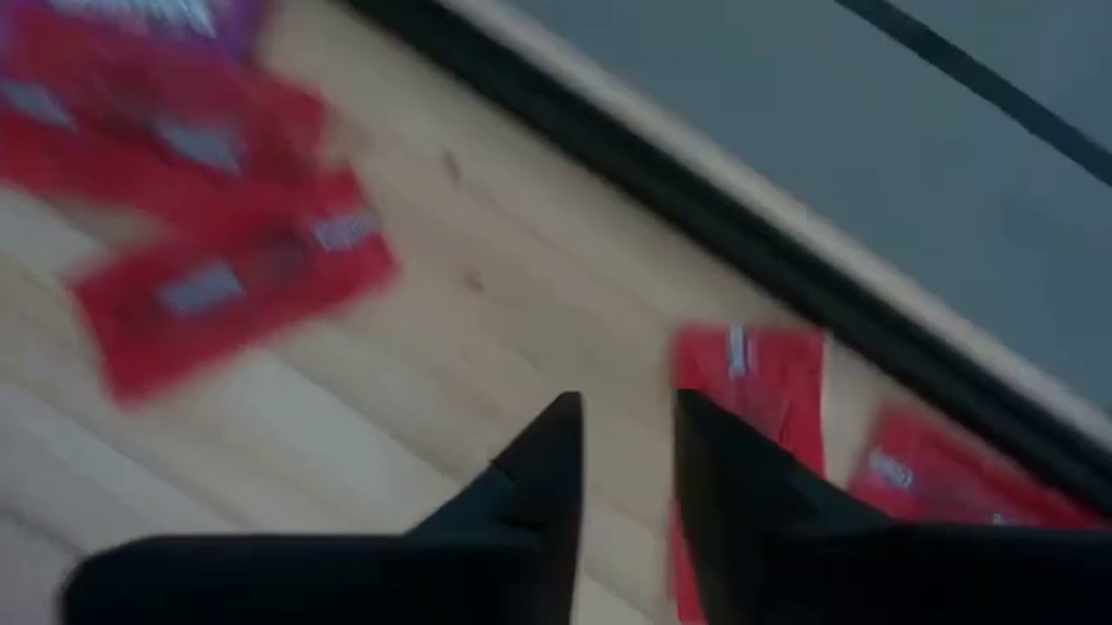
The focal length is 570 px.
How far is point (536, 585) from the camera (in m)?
0.053
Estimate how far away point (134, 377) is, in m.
0.203
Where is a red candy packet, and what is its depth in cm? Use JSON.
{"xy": [751, 365], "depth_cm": 22.1}
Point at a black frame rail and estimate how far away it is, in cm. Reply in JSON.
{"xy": [1013, 422], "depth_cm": 21.9}
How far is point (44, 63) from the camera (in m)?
0.200
